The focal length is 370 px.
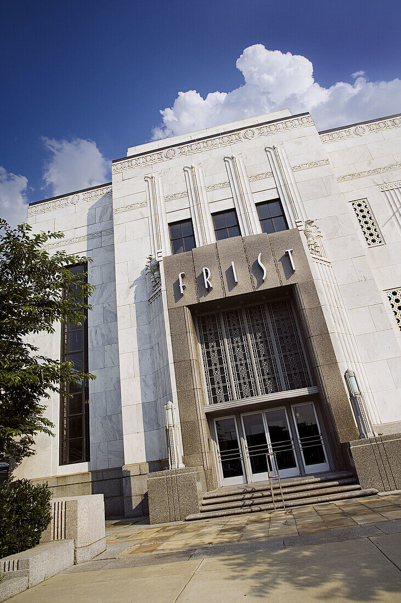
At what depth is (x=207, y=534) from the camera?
830 centimetres

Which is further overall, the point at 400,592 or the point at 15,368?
the point at 15,368

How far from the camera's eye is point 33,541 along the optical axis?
21.9 ft

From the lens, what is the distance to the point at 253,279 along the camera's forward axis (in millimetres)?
14469

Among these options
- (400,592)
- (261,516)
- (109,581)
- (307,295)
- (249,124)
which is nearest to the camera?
(400,592)

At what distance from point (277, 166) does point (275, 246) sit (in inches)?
195

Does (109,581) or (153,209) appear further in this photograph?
(153,209)

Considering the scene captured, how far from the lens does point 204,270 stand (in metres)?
14.9

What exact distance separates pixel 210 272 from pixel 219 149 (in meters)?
7.35

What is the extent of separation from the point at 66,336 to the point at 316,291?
12.0 m

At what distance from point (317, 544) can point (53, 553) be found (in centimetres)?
450

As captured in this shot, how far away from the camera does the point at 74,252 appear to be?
19.6 metres

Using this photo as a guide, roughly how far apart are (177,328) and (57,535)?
27.5 ft

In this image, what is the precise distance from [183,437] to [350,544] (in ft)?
27.7

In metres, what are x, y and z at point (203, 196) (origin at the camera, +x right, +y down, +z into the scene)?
(0.13, -5.01, 17.61)

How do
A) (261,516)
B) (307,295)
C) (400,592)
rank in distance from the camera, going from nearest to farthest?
(400,592)
(261,516)
(307,295)

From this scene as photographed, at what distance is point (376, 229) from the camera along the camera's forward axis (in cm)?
1697

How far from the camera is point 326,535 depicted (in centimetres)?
613

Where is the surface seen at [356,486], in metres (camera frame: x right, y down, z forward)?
(4.39, 5.22, 10.42)

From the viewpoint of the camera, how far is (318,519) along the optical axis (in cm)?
772

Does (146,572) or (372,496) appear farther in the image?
(372,496)

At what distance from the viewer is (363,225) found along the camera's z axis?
17188mm

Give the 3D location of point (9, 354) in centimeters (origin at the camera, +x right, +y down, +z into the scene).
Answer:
(-526, 145, 1015)
